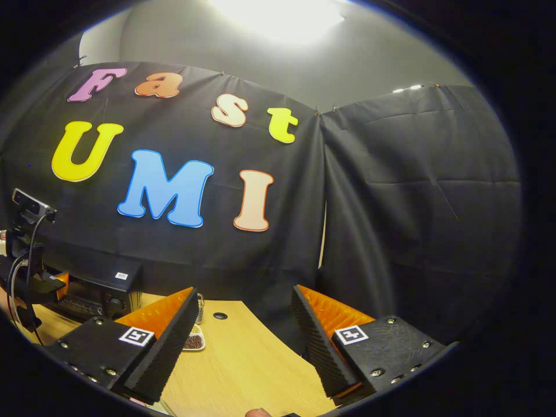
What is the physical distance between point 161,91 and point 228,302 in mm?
1142

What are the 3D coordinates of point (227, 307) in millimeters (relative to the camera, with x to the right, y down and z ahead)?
(-178, 442, 609)

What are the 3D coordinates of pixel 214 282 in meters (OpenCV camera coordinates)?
(-0.250, 0.350, 0.674)

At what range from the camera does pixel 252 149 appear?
0.82m

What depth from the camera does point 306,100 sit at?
1.17 meters

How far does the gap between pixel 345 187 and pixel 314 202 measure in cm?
20.5

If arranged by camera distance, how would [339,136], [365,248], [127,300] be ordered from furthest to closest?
[339,136]
[365,248]
[127,300]

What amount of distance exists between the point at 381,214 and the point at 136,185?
107.6 cm

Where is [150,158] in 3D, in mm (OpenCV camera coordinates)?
(-472, -224, 557)

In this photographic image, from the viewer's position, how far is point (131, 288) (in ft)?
0.95

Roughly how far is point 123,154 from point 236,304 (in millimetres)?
825

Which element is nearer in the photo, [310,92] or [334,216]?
[334,216]

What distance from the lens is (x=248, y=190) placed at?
0.78m

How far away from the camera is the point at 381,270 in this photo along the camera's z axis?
2.479 feet

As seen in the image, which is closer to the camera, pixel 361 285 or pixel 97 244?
pixel 97 244

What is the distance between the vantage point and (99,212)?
17.28 inches

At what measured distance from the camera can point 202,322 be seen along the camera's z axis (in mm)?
454

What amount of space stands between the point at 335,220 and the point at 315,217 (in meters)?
0.12

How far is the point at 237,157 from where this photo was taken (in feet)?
2.53

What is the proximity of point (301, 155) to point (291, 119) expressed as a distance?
0.914 feet

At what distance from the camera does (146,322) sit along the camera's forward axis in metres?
0.07

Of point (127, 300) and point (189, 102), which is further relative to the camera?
point (189, 102)

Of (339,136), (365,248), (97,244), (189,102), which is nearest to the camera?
(97,244)
